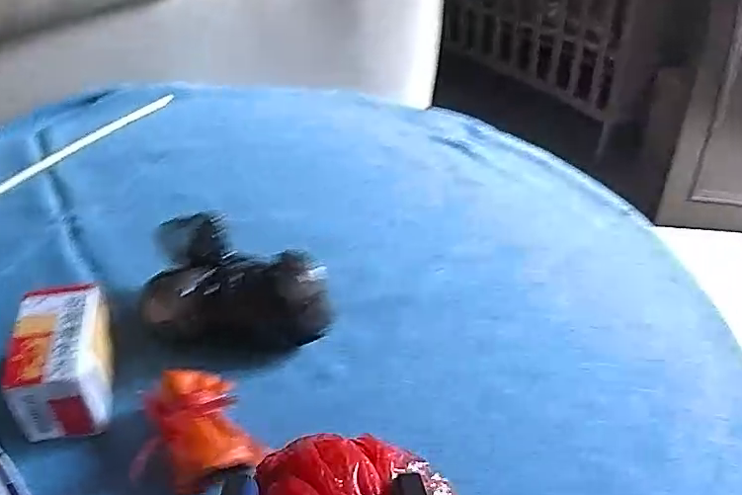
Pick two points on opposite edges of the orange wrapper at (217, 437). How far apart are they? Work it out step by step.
Real span ≈ 5.6 cm
Opposite edges: (153, 426), (260, 445)
Apparent span = sqrt((260 - 153)^2 + (445 - 426)^2) = 109 px
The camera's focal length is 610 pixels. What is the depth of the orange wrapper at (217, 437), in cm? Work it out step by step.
Distance from the camera = focal length * real span / apparent span = 610 * 5.6 / 109 = 31.3 cm
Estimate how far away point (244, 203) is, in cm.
50.0
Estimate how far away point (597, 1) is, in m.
1.547
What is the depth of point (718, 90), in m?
1.287
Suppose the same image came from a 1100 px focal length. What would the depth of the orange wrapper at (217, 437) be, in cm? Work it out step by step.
Distance from the camera = focal length * real span / apparent span = 1100 * 5.6 / 109 = 56.5 cm
